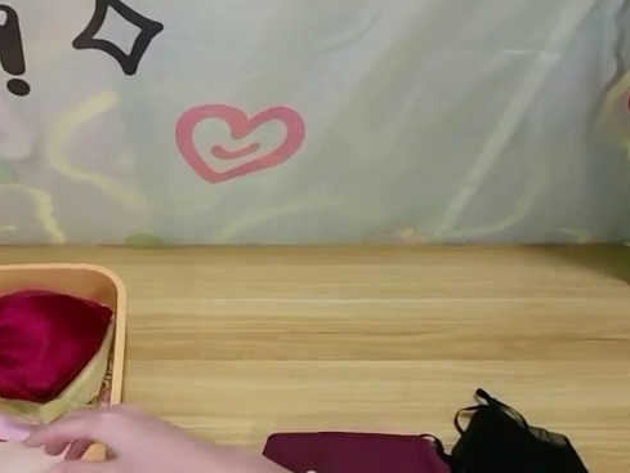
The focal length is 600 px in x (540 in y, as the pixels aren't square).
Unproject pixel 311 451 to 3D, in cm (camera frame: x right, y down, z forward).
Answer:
(-0.3, 19.5, 48.5)

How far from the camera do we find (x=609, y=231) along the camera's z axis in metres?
0.748

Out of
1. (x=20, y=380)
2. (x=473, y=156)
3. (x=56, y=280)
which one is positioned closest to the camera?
(x=20, y=380)

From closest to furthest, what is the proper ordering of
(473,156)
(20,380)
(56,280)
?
(20,380) < (56,280) < (473,156)

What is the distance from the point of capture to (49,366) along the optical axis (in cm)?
46.1

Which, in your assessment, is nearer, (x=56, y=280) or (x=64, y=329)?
(x=64, y=329)

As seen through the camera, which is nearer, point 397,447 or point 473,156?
point 397,447

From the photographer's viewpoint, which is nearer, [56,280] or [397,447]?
[397,447]

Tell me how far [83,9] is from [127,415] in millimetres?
334

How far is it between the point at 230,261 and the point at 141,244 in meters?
0.113

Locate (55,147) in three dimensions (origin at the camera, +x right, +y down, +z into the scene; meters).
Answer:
(-0.250, -0.096, 0.564)

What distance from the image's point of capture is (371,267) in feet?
2.334

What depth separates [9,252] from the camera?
2.229 feet

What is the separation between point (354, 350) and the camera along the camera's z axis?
60.0cm

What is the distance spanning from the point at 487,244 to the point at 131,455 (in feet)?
1.771

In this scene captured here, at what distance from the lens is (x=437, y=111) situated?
593 millimetres

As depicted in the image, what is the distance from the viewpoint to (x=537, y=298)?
69.2cm

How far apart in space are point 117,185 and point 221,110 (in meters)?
0.152

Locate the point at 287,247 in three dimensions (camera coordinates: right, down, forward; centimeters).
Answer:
(-3.4, 1.6, 72.8)

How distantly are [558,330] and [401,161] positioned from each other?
0.819ft

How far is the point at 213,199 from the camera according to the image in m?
0.651

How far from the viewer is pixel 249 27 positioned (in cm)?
49.2

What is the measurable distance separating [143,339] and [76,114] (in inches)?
9.71
